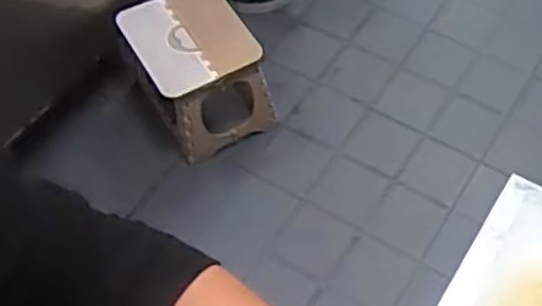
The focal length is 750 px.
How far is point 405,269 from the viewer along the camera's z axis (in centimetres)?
160.3

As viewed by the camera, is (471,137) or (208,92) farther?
(471,137)

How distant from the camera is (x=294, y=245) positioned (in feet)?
5.426

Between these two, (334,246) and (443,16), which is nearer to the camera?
(334,246)

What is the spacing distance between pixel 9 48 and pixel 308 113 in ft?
2.246

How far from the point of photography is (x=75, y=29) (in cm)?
171.3

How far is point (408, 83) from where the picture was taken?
1.914 metres

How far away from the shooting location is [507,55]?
1955 millimetres

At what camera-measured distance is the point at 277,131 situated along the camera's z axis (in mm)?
1821

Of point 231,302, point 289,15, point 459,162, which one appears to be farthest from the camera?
point 289,15

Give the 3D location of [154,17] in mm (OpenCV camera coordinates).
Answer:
(-251, -294, 1692)

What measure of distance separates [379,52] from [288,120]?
335 millimetres

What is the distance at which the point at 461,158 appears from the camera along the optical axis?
1769 mm

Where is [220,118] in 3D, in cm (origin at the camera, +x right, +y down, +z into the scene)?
(-11.1, -7.7, 170.7)

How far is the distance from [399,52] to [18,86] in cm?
93.3

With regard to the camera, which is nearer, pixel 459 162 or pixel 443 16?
pixel 459 162

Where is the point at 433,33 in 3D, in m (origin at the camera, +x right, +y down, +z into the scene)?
(0.436, -0.320, 2.009)

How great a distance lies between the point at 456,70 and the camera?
6.367 feet

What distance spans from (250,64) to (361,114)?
0.362 metres

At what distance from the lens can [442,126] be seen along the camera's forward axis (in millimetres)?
1831

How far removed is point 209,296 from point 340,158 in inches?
54.57

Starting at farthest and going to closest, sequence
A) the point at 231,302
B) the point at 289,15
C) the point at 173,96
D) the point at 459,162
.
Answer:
1. the point at 289,15
2. the point at 459,162
3. the point at 173,96
4. the point at 231,302

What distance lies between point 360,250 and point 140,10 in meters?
0.710
